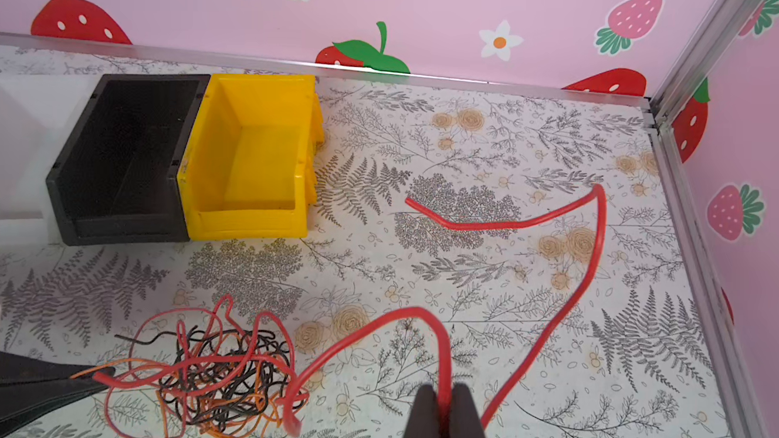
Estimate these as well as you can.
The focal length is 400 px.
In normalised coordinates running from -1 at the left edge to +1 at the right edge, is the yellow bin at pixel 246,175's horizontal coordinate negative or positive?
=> Negative.
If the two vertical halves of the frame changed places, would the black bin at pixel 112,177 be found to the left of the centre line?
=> No.
